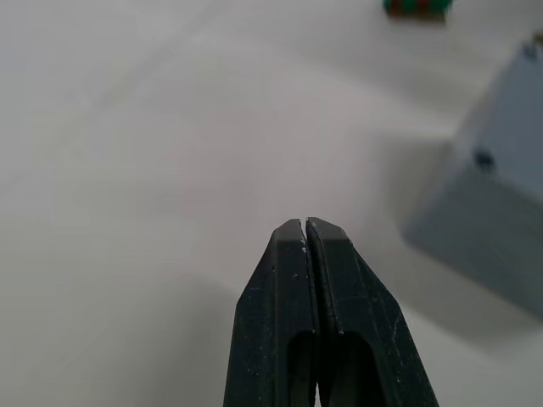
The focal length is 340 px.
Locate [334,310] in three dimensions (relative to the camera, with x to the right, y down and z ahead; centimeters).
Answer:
(1.1, 1.9, 5.9)

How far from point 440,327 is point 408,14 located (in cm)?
21.4

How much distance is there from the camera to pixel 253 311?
62 millimetres

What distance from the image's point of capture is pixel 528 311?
13.2 centimetres

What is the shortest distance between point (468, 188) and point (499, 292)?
58 millimetres

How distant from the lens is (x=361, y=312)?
0.194ft

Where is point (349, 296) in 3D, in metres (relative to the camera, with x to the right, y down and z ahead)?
(0.014, 0.017, 0.062)

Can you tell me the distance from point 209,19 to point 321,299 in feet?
0.743

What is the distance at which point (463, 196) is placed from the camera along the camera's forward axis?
0.113 metres

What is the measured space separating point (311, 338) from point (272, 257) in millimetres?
20

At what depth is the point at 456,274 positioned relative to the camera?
14.0cm

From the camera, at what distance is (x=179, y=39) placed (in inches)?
8.51

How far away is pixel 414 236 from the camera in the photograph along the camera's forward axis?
144 millimetres

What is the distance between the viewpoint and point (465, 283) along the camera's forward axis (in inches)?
5.42

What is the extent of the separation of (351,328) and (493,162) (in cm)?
8.1

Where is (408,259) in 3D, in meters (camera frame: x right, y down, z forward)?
(0.059, 0.024, 0.143)

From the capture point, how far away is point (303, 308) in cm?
6.0

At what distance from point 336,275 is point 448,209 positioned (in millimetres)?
77
